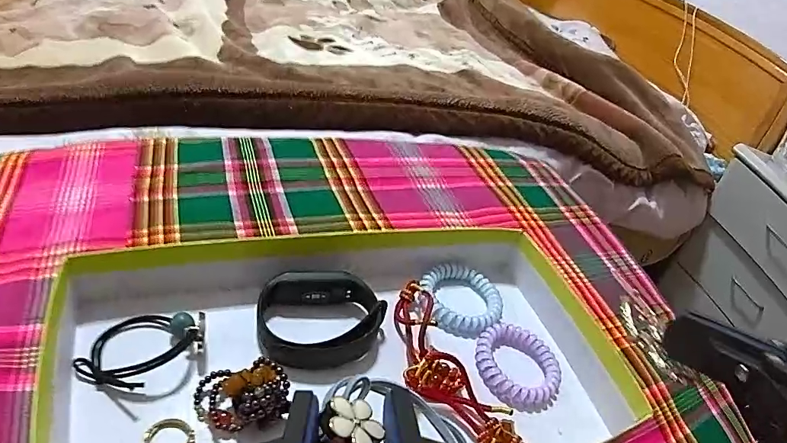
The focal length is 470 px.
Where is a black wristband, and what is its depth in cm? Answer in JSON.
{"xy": [294, 286], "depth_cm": 24.4}
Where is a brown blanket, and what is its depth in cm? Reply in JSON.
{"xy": [404, 73], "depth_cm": 72.5}
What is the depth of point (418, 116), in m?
0.54
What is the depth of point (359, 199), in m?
0.34
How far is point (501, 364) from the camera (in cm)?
25.1
